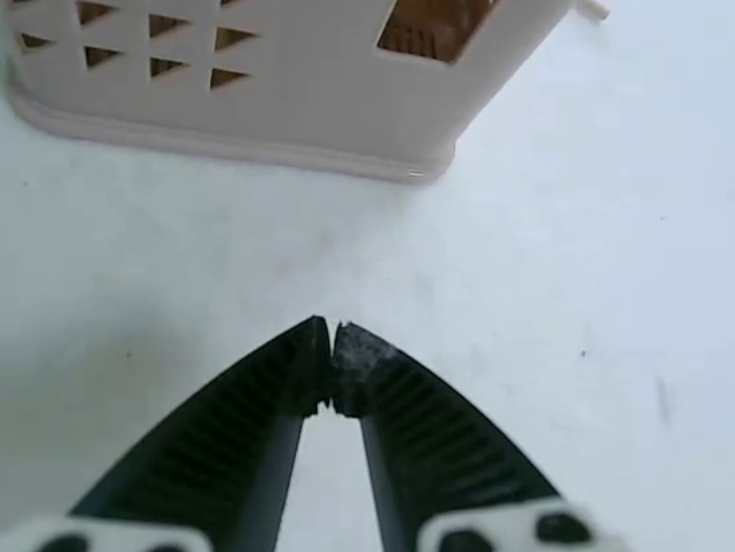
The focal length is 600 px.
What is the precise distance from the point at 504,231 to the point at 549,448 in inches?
3.15

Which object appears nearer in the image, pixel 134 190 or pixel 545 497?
pixel 545 497

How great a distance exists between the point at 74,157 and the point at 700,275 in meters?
0.238

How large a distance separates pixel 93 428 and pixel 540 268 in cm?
15.7

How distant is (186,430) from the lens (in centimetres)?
9.9

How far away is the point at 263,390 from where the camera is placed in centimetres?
11.1

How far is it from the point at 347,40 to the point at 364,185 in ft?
0.220

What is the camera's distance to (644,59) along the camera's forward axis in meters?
0.299

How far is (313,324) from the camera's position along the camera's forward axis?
0.431 feet

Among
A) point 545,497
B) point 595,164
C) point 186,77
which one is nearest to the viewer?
point 545,497

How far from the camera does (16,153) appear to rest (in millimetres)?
187

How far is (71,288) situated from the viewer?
0.573 feet

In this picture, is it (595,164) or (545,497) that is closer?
(545,497)

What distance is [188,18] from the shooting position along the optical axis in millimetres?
148

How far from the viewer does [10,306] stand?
0.552 ft

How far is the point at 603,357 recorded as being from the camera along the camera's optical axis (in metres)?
0.216

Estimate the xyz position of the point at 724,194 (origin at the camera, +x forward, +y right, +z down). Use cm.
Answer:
(27.2, 16.2, -3.7)

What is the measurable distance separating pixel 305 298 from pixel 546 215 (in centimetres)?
10.6

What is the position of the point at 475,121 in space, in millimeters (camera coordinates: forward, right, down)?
(248, 45, -64)

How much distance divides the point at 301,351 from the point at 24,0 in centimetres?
11.3

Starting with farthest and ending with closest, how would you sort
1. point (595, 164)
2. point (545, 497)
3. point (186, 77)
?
point (595, 164), point (186, 77), point (545, 497)

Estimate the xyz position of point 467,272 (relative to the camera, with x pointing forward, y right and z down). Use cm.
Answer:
(21.5, 3.6, -0.1)

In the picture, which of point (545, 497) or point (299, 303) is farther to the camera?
point (299, 303)
